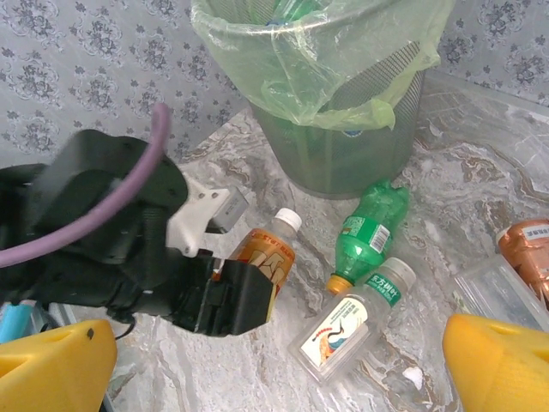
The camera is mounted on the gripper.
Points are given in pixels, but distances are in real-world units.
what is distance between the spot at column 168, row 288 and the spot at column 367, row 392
around 25 centimetres
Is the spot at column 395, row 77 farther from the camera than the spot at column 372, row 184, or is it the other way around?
the spot at column 372, row 184
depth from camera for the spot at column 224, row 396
around 39 centimetres
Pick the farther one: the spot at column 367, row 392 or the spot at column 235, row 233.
the spot at column 235, row 233
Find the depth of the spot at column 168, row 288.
around 26 centimetres
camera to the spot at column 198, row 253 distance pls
around 28 centimetres
